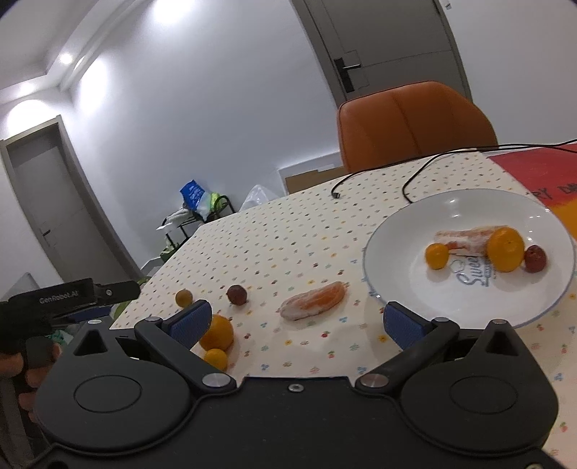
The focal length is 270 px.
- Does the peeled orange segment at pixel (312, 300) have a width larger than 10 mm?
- yes
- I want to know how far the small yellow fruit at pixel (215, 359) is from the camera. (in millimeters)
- 228 mm
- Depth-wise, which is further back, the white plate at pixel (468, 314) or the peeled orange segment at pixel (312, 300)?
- the peeled orange segment
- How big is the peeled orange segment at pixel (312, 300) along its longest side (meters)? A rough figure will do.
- 0.07 m
